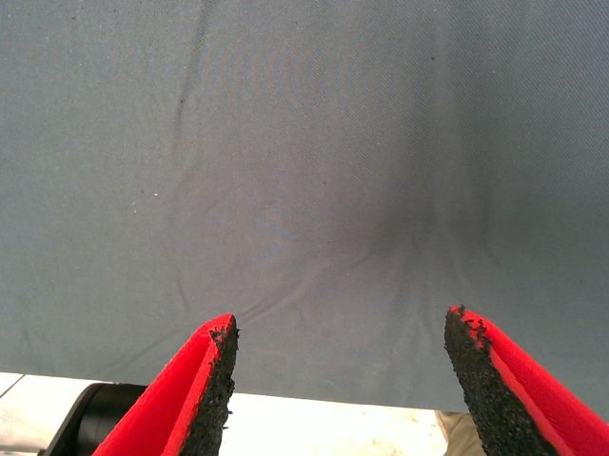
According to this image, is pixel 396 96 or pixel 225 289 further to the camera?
pixel 225 289

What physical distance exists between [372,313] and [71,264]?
0.205m

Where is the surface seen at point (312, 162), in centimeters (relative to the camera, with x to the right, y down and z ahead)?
(0.1, -3.4, 20.6)

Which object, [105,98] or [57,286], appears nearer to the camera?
[105,98]

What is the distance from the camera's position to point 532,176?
0.206 meters

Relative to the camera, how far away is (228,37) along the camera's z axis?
0.177m

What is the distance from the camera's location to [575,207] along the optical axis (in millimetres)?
215

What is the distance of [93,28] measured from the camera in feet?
0.579

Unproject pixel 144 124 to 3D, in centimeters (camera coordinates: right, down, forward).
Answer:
(-9.0, -5.4, 19.8)

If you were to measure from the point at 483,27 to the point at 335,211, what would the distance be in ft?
0.393

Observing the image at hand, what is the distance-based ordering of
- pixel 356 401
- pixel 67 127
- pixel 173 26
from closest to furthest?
pixel 173 26 → pixel 67 127 → pixel 356 401

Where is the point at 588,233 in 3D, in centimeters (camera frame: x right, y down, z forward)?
(17.1, 0.6, 22.2)

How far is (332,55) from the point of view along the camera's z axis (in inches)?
7.10

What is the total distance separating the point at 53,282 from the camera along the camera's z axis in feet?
0.811

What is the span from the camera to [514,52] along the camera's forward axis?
7.01 inches

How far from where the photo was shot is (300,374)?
28.4cm

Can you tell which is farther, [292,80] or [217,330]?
[292,80]

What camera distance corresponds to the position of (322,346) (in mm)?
270

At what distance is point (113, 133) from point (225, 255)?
9.5 cm

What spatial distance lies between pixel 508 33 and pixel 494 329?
0.160m

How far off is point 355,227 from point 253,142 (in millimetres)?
79

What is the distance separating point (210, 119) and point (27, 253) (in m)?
0.157

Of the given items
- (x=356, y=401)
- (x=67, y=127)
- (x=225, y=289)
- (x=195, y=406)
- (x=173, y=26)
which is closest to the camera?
(x=195, y=406)
